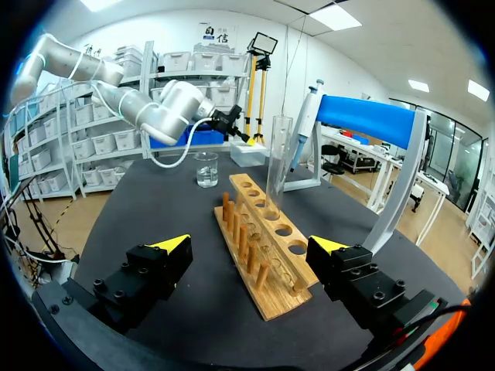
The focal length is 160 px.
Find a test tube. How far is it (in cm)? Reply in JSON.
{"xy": [279, 162], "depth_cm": 17.6}
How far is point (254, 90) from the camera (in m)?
2.171
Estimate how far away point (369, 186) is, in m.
2.351
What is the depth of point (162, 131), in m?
0.369
